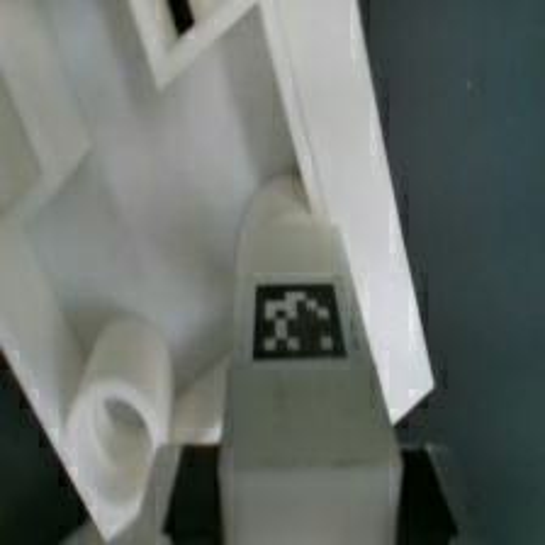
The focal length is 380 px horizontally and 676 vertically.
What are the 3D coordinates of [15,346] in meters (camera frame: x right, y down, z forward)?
(-0.087, 0.015, 0.129)

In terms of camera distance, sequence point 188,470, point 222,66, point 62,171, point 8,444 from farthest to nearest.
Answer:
point 8,444, point 222,66, point 62,171, point 188,470

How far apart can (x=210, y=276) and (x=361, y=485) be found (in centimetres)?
10.0

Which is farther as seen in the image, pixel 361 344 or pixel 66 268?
pixel 66 268

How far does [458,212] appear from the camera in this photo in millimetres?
161

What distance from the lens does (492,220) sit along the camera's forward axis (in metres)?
0.16

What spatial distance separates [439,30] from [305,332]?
9.9 centimetres

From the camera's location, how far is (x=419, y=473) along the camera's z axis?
0.253 ft

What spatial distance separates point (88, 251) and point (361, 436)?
120mm

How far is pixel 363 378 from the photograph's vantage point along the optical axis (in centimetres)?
7.7

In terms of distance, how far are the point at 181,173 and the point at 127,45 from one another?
30 millimetres

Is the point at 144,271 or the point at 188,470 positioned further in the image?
the point at 144,271

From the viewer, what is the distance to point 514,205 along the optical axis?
16.3 centimetres

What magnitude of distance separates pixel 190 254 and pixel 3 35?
0.07 meters

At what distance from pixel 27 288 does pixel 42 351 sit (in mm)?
14

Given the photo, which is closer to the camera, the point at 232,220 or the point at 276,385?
the point at 276,385

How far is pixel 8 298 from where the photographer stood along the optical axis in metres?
0.13

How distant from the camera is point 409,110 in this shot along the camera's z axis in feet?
0.49

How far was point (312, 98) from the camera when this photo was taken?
0.12 m

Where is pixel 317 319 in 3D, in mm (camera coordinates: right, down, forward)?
(9, 7, 86)

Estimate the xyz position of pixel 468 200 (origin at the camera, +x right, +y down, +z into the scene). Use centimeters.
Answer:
(8.0, -1.6, 16.0)

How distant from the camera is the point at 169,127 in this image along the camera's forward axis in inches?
5.56

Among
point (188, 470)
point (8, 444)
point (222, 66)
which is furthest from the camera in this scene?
point (8, 444)
